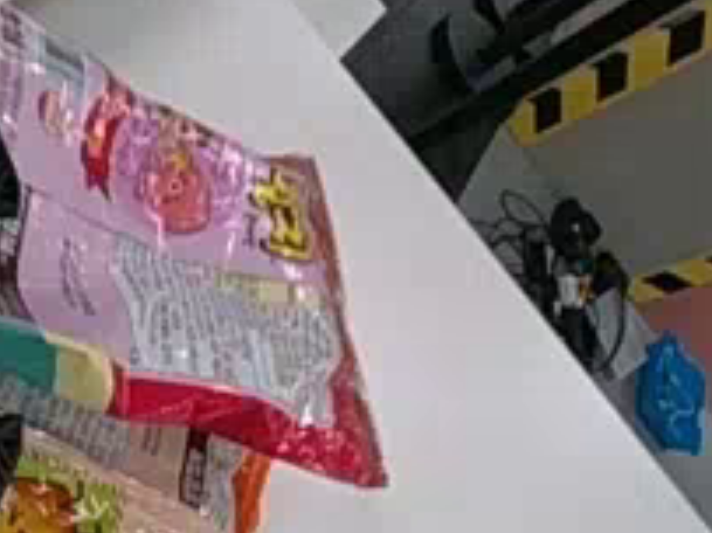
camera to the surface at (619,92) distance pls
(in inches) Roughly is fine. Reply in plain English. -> The range from the camera to the surface at (619,92) is 82 in.
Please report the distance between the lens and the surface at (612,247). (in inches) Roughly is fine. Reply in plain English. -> The surface at (612,247) lies at roughly 93 in from the camera.
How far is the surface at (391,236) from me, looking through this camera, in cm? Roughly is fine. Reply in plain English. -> The z-distance from the camera to the surface at (391,236) is 50 cm.
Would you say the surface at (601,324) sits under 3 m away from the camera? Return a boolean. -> True
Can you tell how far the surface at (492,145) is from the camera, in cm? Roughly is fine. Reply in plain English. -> From where the picture was taken, the surface at (492,145) is about 219 cm away.
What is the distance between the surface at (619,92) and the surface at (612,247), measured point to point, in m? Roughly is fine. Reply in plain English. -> The surface at (619,92) and the surface at (612,247) are 0.48 m apart.
